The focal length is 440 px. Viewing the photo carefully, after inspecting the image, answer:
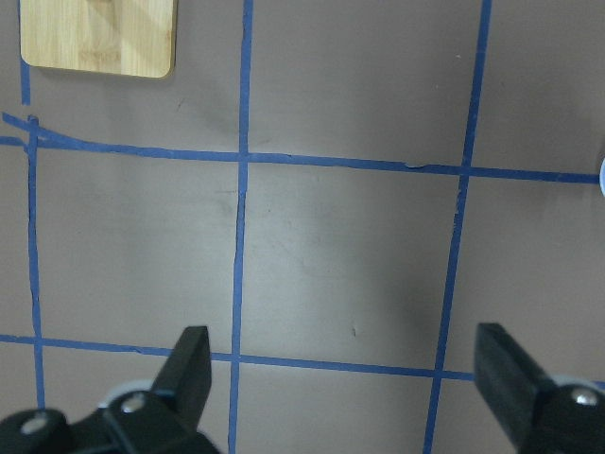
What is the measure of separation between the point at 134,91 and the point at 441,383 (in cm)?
47.4

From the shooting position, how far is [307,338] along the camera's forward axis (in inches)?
20.20

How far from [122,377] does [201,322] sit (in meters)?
0.124

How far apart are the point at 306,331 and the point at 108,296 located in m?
0.233

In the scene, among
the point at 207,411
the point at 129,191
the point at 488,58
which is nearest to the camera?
the point at 488,58

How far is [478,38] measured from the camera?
445mm

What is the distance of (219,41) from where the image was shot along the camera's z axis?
0.454 metres

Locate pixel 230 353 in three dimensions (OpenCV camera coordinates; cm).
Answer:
(-9.4, 15.0, 52.0)

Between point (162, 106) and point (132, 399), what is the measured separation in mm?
422

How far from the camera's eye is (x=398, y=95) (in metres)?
0.458

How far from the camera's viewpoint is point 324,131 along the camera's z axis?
0.468 metres

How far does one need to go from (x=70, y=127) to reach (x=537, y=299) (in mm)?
547

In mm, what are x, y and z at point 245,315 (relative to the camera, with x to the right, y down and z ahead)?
(-75, 104, 510)

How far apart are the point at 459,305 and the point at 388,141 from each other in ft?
0.663

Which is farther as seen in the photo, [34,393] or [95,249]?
[34,393]

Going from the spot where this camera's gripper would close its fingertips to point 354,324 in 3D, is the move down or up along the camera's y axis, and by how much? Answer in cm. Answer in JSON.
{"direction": "down", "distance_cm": 7.6}

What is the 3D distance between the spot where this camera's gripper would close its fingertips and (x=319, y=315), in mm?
354

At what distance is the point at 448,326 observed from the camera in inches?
19.87

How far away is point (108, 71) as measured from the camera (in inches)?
17.93

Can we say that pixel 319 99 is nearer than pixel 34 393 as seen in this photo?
Yes

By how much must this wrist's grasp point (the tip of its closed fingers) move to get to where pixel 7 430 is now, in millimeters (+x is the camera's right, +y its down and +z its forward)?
(-73, 3, -69)

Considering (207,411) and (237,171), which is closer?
(237,171)

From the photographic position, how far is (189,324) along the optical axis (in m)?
0.515

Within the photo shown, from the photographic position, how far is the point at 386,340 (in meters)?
0.510

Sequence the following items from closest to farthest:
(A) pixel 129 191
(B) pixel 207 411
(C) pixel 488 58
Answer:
1. (C) pixel 488 58
2. (A) pixel 129 191
3. (B) pixel 207 411

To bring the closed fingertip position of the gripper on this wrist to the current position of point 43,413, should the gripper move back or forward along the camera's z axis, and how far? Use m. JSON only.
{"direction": "back", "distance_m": 0.064}

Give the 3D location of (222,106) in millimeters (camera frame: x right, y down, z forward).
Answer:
(-92, -125, 466)
